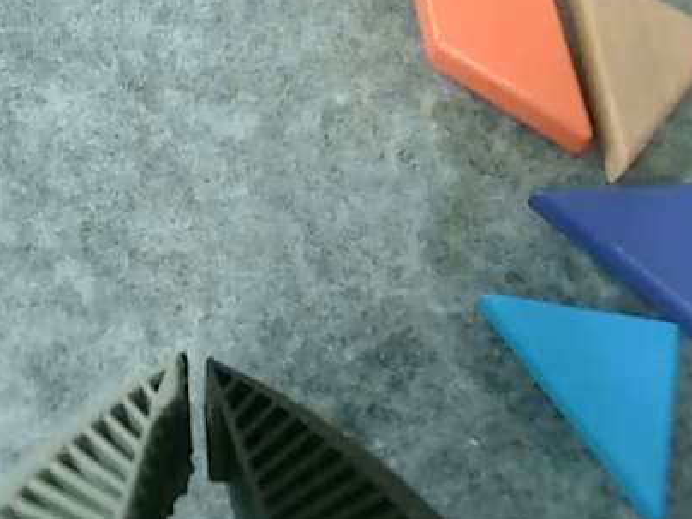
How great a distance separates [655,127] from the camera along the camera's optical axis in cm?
14.6

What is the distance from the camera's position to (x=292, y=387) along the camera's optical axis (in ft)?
0.48

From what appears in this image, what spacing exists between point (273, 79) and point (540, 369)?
0.256 feet

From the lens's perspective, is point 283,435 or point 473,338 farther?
point 473,338

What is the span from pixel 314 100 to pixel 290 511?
0.09m

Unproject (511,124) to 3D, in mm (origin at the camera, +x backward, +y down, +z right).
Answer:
(-155, -26, 32)

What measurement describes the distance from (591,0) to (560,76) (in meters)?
0.02

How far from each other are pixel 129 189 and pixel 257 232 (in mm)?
29

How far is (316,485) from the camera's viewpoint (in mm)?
97

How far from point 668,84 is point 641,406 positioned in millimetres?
58

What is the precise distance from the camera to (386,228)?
0.497 ft

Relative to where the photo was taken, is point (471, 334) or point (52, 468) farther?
point (471, 334)

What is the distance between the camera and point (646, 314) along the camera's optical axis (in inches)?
5.69

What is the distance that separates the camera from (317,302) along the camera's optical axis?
14.9 centimetres

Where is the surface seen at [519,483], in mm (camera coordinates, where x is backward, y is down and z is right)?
(-139, 39, 30)

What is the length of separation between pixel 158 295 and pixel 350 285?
3.8 centimetres

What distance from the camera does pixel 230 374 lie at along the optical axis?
0.404 ft

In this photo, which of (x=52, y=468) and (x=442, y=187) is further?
(x=442, y=187)

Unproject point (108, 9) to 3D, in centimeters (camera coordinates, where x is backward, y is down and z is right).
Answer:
(-16.8, -5.5, -5.2)

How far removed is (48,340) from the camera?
0.492 feet

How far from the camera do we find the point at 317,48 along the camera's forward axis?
0.16 metres
